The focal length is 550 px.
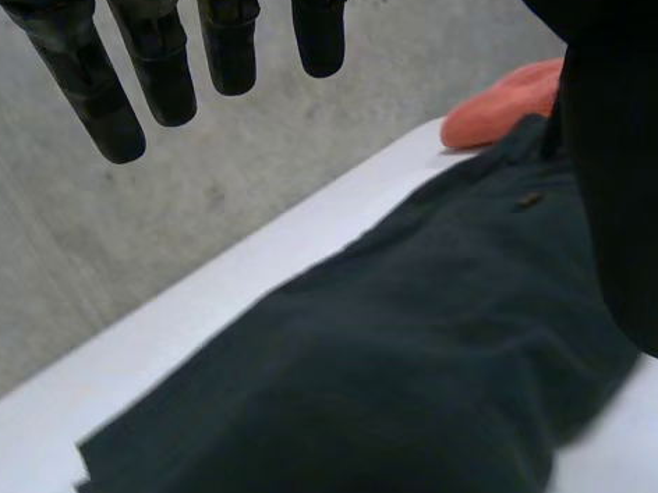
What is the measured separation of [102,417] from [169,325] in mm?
146

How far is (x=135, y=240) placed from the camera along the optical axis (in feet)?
2.201

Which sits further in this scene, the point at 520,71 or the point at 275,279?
the point at 520,71

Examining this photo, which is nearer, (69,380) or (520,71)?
(69,380)

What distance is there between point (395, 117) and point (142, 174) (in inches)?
17.73

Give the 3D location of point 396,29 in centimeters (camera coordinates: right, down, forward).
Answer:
(11.3, -36.2, 93.8)

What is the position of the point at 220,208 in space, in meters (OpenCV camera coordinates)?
(-0.144, -0.050, 0.742)

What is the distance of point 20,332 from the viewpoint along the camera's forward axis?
0.592 meters

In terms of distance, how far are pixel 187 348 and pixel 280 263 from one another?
5.79 inches

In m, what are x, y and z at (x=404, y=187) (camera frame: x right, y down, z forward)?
(0.091, -0.070, 0.660)

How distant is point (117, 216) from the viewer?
25.90 inches

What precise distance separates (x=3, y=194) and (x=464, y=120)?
0.520 m

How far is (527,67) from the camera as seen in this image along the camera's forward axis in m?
0.722

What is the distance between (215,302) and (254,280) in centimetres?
4.7

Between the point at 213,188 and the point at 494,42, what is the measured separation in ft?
2.265

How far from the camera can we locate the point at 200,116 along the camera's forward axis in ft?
2.366

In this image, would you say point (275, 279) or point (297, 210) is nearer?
point (275, 279)

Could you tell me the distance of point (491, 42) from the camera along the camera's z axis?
110.4cm

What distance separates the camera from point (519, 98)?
23.96 inches

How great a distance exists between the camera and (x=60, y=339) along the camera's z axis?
2.027 ft

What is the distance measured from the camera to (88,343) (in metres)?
0.629
